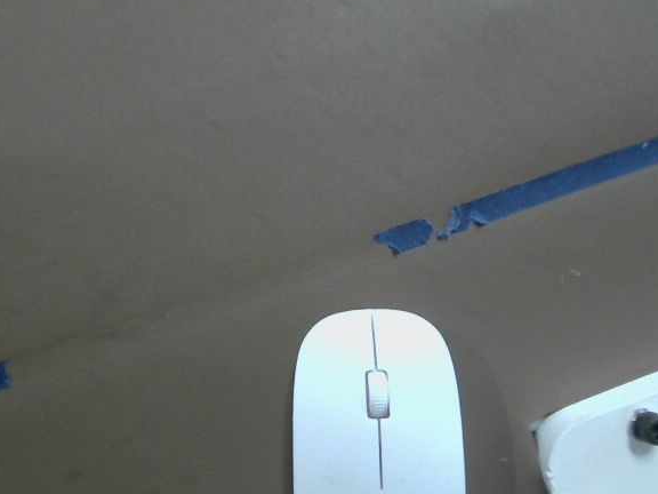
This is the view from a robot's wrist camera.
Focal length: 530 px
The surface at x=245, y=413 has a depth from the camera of 19.6cm.
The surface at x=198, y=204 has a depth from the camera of 19.5cm.
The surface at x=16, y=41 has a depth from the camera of 19.2cm.
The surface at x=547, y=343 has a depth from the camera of 20.1cm.
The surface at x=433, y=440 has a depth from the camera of 17.4cm.
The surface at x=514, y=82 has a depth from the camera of 20.0cm.
